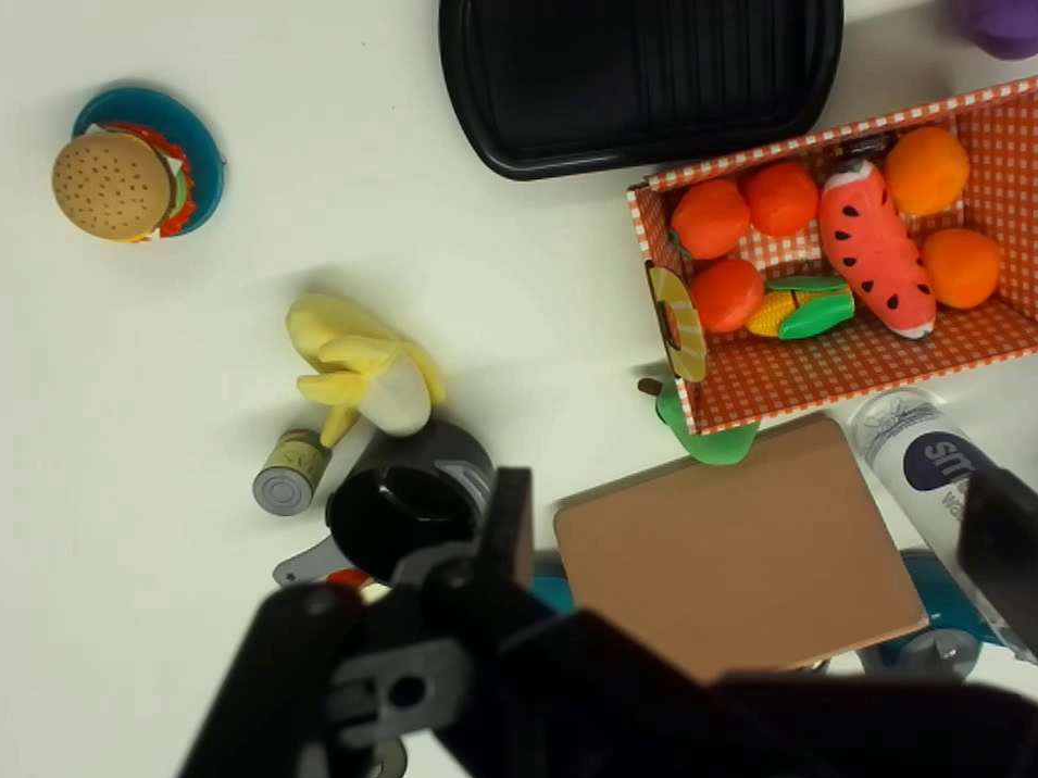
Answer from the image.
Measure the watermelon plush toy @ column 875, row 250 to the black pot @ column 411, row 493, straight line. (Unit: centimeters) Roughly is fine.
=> roughly 40 cm
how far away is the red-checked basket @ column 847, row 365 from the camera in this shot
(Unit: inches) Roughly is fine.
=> roughly 22 in
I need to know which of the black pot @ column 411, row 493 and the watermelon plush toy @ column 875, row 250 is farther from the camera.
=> the black pot
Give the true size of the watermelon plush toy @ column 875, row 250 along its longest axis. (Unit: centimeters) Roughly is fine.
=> roughly 13 cm
